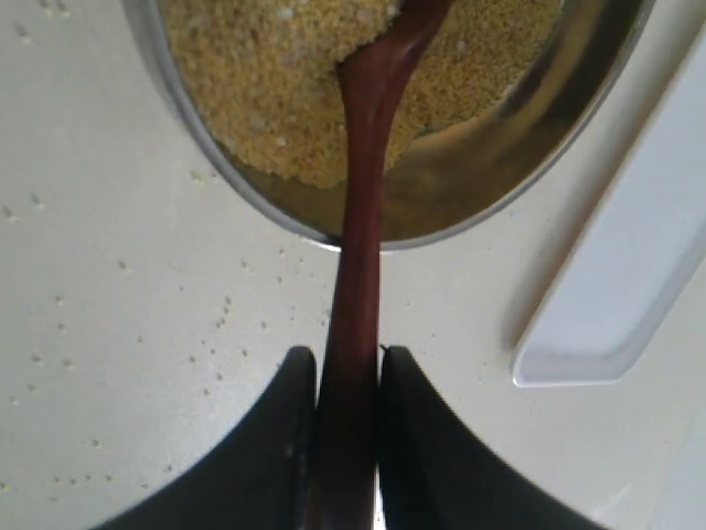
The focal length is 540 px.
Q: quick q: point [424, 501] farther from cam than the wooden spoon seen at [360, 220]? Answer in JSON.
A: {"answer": false}
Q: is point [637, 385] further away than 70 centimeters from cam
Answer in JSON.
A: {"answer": false}
